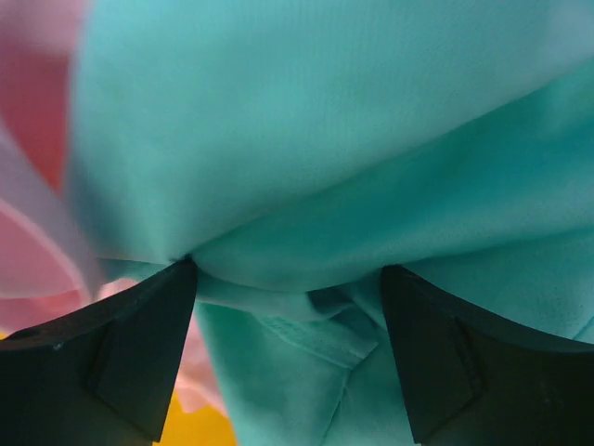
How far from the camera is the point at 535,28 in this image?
3.42 inches

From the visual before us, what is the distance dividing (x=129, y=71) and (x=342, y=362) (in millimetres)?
122

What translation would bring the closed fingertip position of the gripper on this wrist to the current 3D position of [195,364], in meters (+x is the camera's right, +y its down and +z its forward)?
(-0.042, 0.046, 0.015)

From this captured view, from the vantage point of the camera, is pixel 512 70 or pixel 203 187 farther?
pixel 203 187

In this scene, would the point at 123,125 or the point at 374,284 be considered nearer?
the point at 123,125

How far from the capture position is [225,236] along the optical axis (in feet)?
0.411

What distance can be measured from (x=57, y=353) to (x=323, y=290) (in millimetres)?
91

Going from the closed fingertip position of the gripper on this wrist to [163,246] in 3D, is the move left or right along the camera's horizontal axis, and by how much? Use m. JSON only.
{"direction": "left", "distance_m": 0.042}

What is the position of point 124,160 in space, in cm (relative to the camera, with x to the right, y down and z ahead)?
(-5.3, -1.9, 11.4)

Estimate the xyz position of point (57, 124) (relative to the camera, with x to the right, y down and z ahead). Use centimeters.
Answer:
(-8.0, -3.3, 12.1)

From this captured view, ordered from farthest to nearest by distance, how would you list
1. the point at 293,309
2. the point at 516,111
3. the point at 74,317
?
1. the point at 293,309
2. the point at 516,111
3. the point at 74,317

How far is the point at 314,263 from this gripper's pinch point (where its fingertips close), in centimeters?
3.1

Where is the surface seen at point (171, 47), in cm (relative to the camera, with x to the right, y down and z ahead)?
(-3.3, -4.7, 9.8)

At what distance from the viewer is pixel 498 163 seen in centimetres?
10.9

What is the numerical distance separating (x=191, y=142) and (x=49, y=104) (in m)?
0.055

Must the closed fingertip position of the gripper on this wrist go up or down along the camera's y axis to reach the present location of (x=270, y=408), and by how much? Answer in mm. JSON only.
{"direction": "down", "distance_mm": 54}

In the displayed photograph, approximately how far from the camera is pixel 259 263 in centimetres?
12.3

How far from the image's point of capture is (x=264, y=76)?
3.80 inches

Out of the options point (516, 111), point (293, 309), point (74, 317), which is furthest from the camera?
point (293, 309)

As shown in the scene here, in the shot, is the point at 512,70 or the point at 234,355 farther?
the point at 234,355

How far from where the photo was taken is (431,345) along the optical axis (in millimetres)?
94

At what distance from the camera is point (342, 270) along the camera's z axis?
0.122 meters

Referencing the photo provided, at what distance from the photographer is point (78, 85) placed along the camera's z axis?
0.107m

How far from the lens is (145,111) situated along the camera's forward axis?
0.106 m

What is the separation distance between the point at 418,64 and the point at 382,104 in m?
0.012

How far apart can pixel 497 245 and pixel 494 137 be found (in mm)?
34

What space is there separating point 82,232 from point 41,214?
0.016 metres
